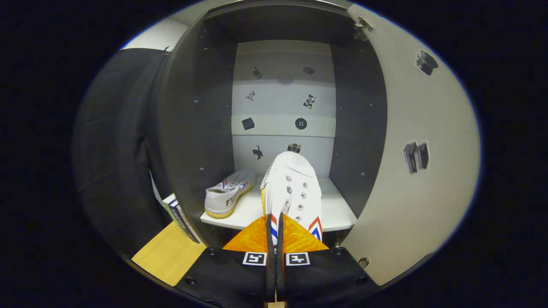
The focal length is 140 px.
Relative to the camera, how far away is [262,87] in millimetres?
586

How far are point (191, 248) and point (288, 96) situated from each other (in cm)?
92.7

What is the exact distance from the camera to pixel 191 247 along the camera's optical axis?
1.353 ft

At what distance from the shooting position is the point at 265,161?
712 millimetres

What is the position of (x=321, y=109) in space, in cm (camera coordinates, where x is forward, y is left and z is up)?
(61.2, -21.0, 27.7)

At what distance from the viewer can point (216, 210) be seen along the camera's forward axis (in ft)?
1.394

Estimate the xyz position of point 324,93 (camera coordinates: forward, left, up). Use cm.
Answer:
(58.3, -22.4, 36.5)

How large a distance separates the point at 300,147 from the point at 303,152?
0.108 ft

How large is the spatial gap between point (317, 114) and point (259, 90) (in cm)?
30.9

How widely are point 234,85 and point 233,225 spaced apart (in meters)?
0.699

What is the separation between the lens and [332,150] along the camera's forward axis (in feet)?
2.238

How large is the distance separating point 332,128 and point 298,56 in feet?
1.555

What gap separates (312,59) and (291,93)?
0.257 m

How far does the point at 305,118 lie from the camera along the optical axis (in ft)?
2.078

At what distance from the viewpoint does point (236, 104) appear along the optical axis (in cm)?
61.8

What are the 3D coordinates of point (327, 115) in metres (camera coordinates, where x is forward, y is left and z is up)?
(0.622, -0.239, 0.244)

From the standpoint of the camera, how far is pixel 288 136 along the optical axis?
0.666 metres

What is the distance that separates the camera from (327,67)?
0.528 metres
